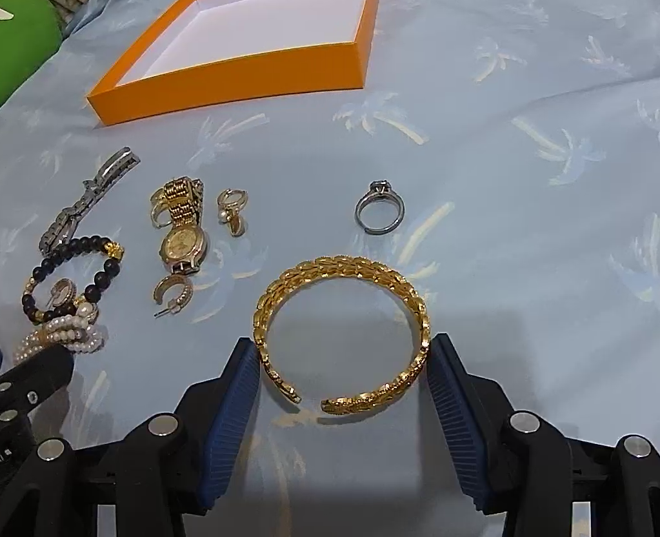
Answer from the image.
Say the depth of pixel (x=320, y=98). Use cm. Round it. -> approximately 22 centimetres
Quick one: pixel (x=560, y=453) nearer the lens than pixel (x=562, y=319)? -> yes
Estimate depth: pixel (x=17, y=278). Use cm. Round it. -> approximately 20 centimetres
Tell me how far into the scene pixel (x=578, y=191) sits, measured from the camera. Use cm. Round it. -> approximately 15 centimetres
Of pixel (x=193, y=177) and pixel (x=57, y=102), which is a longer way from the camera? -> pixel (x=57, y=102)
